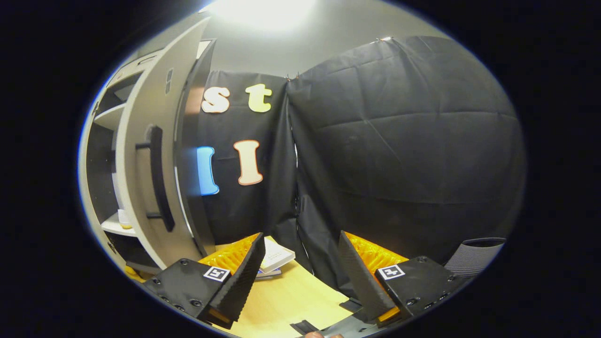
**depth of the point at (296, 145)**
1003 mm

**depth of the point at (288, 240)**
944 mm

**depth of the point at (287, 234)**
952 mm

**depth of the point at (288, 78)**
1085 mm

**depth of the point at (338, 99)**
655 mm

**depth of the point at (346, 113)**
629 mm

